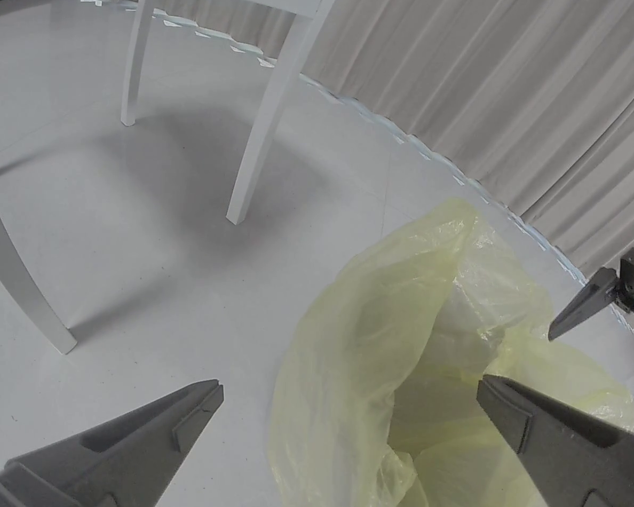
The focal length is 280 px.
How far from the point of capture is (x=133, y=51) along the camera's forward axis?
0.413 metres

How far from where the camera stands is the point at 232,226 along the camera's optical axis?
495 millimetres

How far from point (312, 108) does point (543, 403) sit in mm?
1138

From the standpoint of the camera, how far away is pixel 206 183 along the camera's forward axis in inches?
20.85

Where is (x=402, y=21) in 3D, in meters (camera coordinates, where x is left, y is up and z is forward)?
(-0.356, 1.021, 0.948)

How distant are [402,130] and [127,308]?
1323 mm

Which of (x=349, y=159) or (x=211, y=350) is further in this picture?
(x=349, y=159)

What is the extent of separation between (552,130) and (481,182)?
0.468 meters

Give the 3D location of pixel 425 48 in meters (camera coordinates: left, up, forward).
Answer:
(-0.460, 0.903, 0.975)

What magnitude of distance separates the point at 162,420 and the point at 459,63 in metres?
1.423

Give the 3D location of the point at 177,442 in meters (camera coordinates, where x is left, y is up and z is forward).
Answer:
(0.042, -0.056, 0.068)

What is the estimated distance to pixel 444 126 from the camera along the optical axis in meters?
1.181

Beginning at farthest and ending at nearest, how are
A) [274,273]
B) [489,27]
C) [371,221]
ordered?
[489,27]
[371,221]
[274,273]

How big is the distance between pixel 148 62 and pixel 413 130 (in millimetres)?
1167

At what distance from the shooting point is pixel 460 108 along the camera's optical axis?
109.9cm

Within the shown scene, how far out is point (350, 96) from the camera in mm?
1235

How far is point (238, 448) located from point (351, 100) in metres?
1.398

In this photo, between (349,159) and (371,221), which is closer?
(371,221)

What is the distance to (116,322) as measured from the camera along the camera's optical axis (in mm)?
315

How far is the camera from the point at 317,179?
2.315ft

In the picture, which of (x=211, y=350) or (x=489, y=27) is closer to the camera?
(x=211, y=350)

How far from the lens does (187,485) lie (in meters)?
0.239

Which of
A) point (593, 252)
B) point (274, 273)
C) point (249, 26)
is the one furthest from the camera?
point (593, 252)
